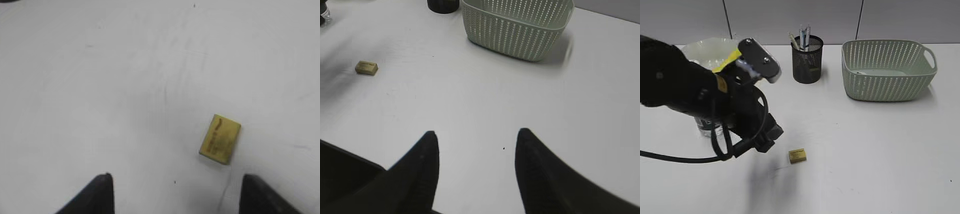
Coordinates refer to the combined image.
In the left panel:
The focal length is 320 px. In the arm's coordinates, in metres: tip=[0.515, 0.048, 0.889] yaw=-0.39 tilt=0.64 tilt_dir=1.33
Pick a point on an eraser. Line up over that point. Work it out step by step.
Eraser: at (220, 139)
Where the gripper would land: (190, 196)
Offset right in the picture ≈ 0.022 m
Offset up in the picture ≈ 0.041 m
Picture right, in the arm's axes = (cos(yaw), sin(yaw)) = (cos(-0.39), sin(-0.39)) = (0.925, -0.380)
Picture up, in the arm's axes = (-sin(yaw), cos(yaw)) = (0.380, 0.925)
Move = offset right × picture right + offset up × picture up = 0.022 × (0.925, -0.380) + 0.041 × (0.380, 0.925) = (0.036, 0.030) m
Target = tip + move = (0.515, 0.048) + (0.036, 0.030) = (0.551, 0.078) m
Distance to move = √(0.036² + 0.030²) = 0.047 m
Already lined up (within 0.02 m)? 0.047 ≥ 0.02, so no
